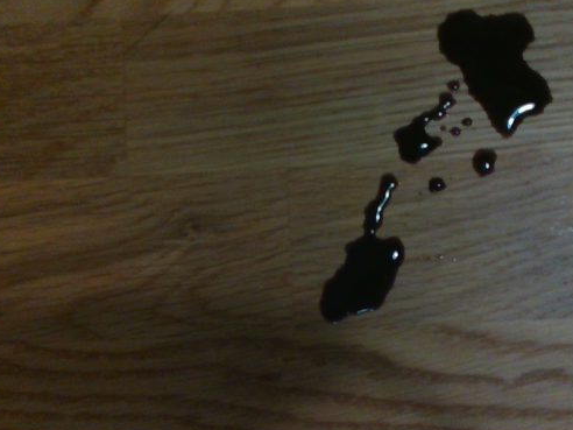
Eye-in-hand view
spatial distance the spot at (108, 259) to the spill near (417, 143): 0.14 metres
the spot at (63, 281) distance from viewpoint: 0.30 metres
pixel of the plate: no plate in this image
